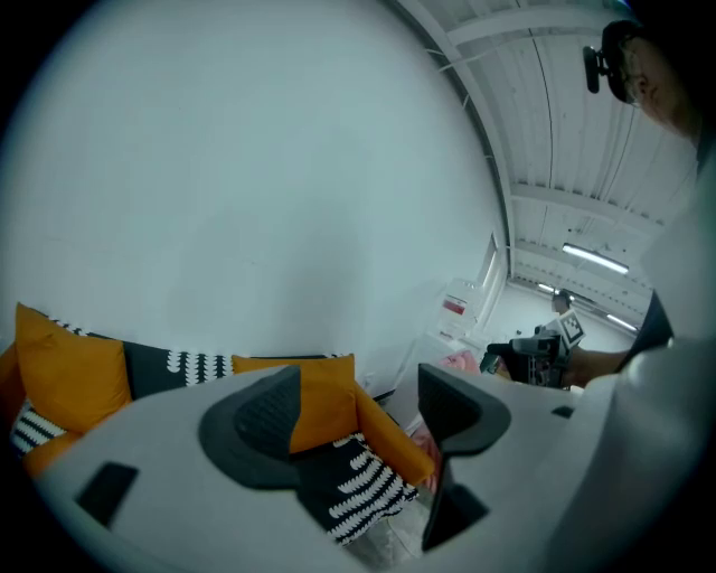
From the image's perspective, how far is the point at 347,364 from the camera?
739 millimetres

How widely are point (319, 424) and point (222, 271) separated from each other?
2.111ft

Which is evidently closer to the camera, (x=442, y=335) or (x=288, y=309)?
(x=288, y=309)

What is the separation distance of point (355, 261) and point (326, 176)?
1.185ft

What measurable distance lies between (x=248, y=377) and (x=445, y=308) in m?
1.340

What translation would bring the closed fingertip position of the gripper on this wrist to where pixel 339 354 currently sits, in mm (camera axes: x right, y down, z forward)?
(-112, 316, 757)

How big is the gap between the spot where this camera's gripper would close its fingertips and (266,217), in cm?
53.9

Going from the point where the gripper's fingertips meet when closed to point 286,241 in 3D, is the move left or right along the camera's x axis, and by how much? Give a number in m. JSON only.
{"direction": "left", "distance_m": 0.251}

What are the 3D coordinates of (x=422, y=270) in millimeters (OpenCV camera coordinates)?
(423, -104, 1082)

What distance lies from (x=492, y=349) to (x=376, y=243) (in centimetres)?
61.8

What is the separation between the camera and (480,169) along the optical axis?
124.6cm

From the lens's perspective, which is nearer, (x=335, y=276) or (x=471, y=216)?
(x=335, y=276)

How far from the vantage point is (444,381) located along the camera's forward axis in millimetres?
60

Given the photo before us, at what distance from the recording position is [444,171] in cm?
92.0

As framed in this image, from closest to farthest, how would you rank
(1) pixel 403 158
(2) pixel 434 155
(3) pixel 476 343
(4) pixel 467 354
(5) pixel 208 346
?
1. (5) pixel 208 346
2. (1) pixel 403 158
3. (2) pixel 434 155
4. (4) pixel 467 354
5. (3) pixel 476 343

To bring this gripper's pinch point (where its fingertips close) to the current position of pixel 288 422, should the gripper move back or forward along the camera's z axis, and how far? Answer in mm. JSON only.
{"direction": "back", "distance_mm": 43}

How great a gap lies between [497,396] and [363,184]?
0.746 metres

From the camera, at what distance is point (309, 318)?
0.687 m

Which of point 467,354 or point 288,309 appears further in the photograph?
point 467,354

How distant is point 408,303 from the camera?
1114 mm

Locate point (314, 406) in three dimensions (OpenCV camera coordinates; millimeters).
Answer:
(-164, 453, 541)

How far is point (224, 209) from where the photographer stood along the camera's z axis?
387 millimetres

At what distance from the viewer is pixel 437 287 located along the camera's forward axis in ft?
4.309

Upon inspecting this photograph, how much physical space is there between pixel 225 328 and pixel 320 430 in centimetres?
51.7

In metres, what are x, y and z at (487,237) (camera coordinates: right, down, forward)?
(1.661, -0.623, 1.837)

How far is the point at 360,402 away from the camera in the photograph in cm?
69.8

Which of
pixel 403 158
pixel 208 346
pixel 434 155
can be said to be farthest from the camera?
pixel 434 155
